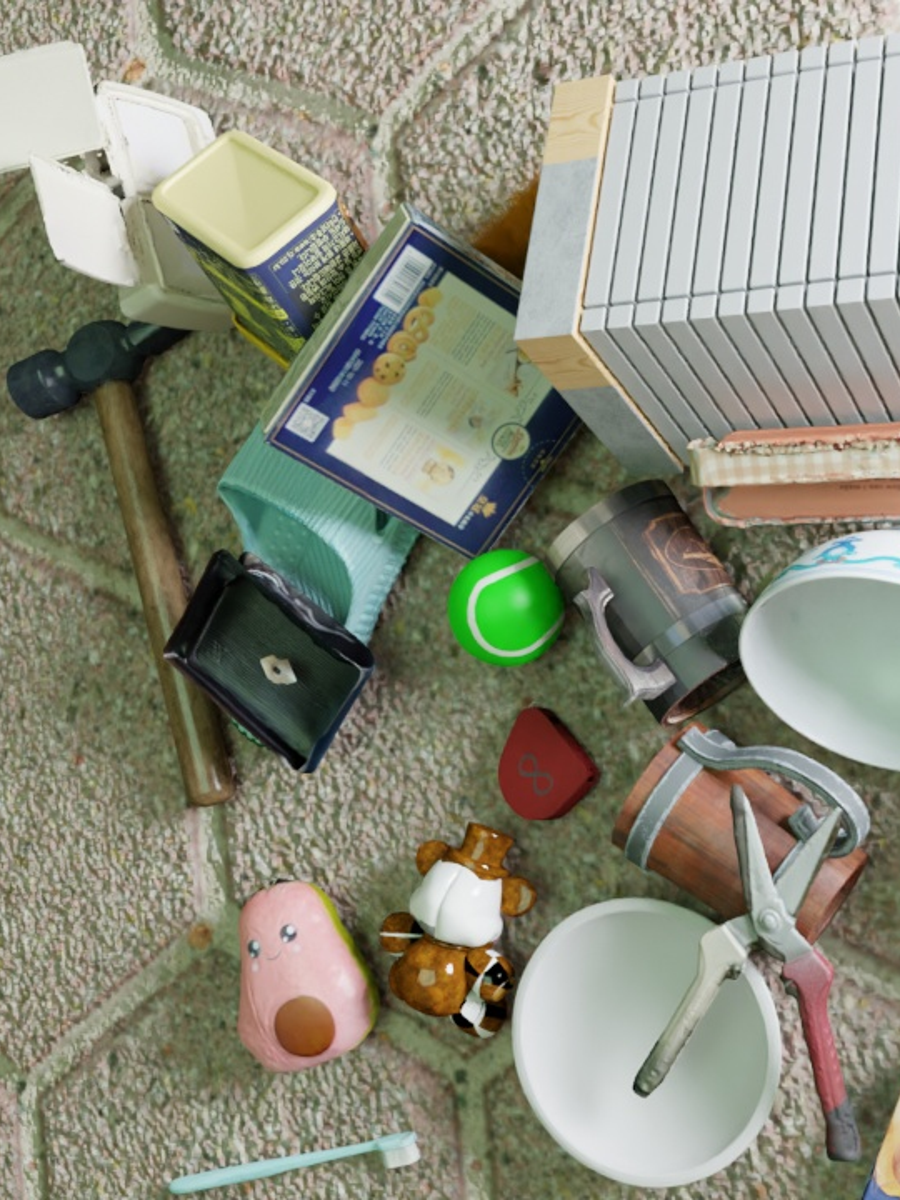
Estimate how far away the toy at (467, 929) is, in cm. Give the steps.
Edges: (477, 822), (432, 1016)
Physical size parallel to the image plane ≈ 11.2 cm
Apparent size = √((477 − 432)² + (1016 − 822)²) = 199 px
Focal length ≈ 1530 px
Depth = focal length × physical size / apparent size = 1530 × 11.2 / 199 = 86.1 cm
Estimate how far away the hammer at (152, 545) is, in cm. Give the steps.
Edges: (136, 323), (192, 806)
Physical size parallel to the image plane ≈ 30.8 cm
Apparent size = √((192 − 136)² + (806 − 323)²) = 486 px
Depth = focal length × physical size / apparent size = 1530 × 30.8 / 486 = 97.0 cm
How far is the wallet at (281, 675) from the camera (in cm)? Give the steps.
Edges: (192, 594), (346, 718)
Physical size parallel to the image plane ≈ 11.4 cm
Apparent size = √((346 − 192)² + (718 − 594)²) = 198 px
Depth = focal length × physical size / apparent size = 1530 × 11.4 / 198 = 88.1 cm
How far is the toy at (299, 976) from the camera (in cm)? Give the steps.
Edges: (301, 881), (301, 1070)
Physical size parallel to the image plane ≈ 11.1 cm
Apparent size = 1070 − 881 = 189 px
Depth = focal length × physical size / apparent size = 1530 × 11.1 / 189 = 89.9 cm
